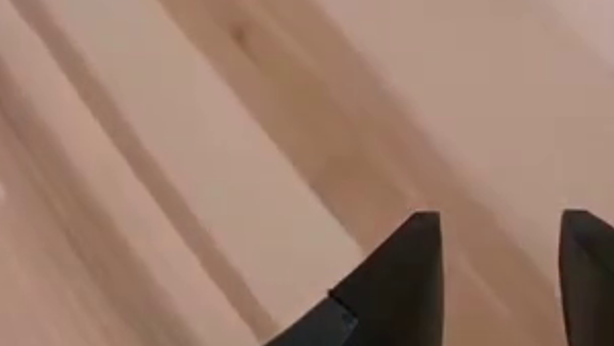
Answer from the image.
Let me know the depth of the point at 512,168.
About 18.4 centimetres.
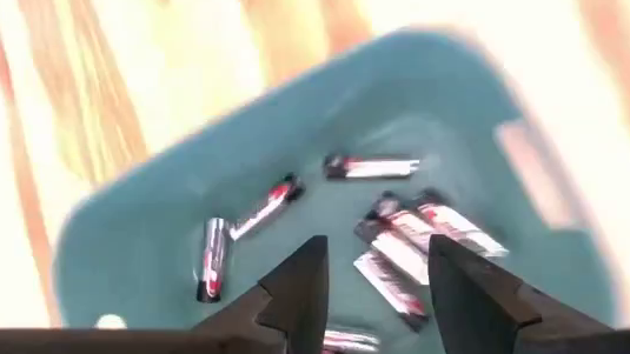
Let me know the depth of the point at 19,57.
About 29.3 centimetres.
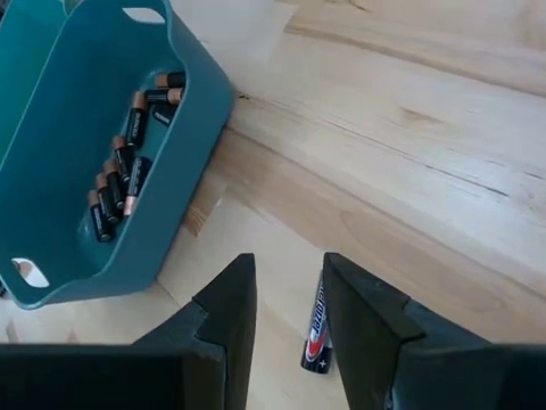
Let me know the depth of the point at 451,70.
About 19.0 centimetres.
